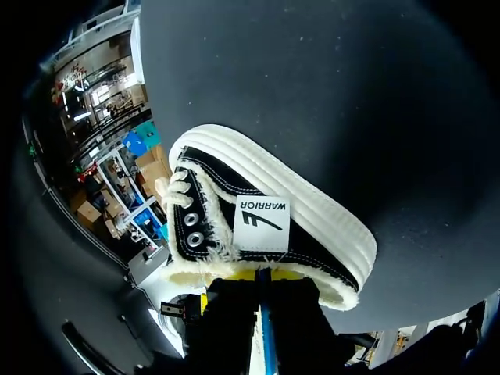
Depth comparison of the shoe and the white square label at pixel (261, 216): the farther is the shoe.
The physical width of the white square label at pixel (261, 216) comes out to 1.4 inches.
